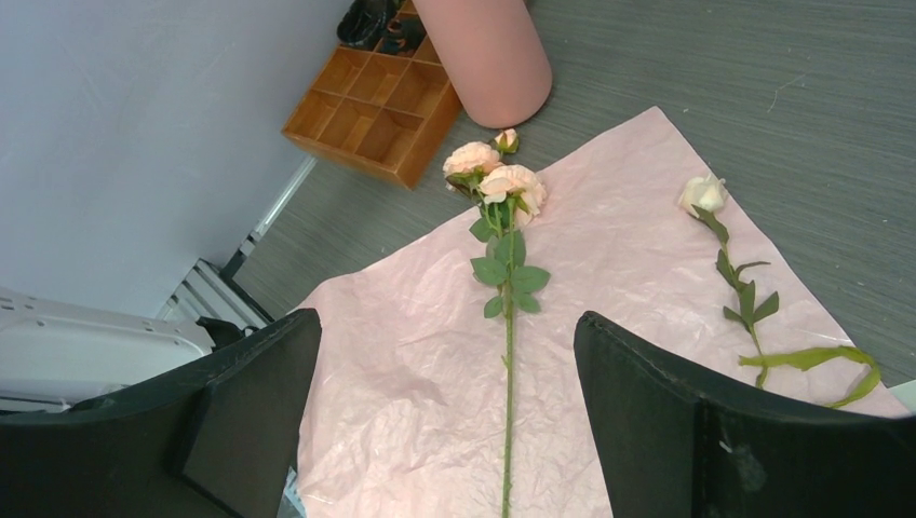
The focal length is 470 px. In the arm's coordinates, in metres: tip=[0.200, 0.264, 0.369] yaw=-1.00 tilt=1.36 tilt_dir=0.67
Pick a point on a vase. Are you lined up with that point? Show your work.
Vase: at (482, 32)
Spot straight below the gripper: (599, 436)
Error right in the image: about -0.042 m
Error up in the image: about 0.385 m
Image right, in the arm's axes = (cos(yaw), sin(yaw)) = (cos(-1.00), sin(-1.00)) = (0.540, -0.841)
Image up, in the arm's axes = (-sin(yaw), cos(yaw)) = (0.841, 0.540)
Move = error right * image right + error up * image up = -0.042 * (0.540, -0.841) + 0.385 * (0.841, 0.540) = (0.301, 0.243) m
Target = tip + move = (0.200, 0.264) + (0.301, 0.243) = (0.501, 0.507) m
Distance to move = sqrt(0.301^2 + 0.243^2) = 0.387 m
Lined up (within 0.02 m)? 0.387 >= 0.02, so no
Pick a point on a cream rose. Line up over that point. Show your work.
Cream rose: at (513, 178)
Spot straight below the gripper: (599, 436)
Error right in the image: about -0.048 m
Error up in the image: about 0.275 m
Image right, in the arm's axes = (cos(yaw), sin(yaw)) = (cos(-1.00), sin(-1.00)) = (0.540, -0.841)
Image up, in the arm's axes = (-sin(yaw), cos(yaw)) = (0.841, 0.540)
Move = error right * image right + error up * image up = -0.048 * (0.540, -0.841) + 0.275 * (0.841, 0.540) = (0.205, 0.189) m
Target = tip + move = (0.200, 0.264) + (0.205, 0.189) = (0.405, 0.453) m
Distance to move = sqrt(0.205^2 + 0.189^2) = 0.279 m
Lined up before the move (within 0.02 m)? 0.279 >= 0.02, so no
